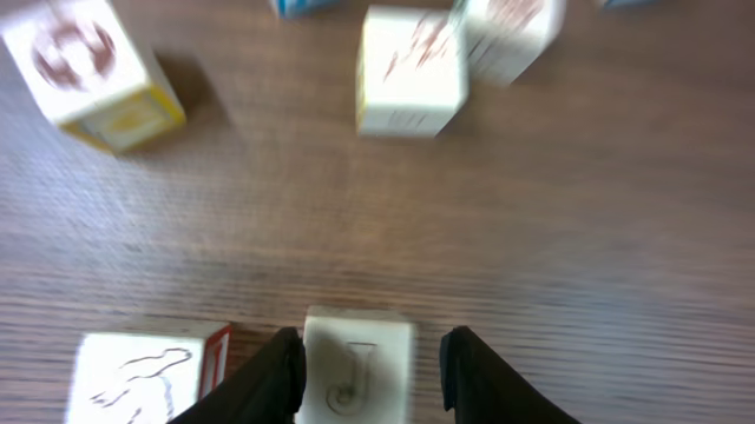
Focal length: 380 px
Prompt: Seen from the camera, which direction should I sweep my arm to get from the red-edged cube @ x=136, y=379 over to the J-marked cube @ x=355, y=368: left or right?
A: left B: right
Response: B: right

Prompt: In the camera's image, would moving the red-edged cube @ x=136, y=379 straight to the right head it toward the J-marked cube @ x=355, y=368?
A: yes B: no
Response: A: yes

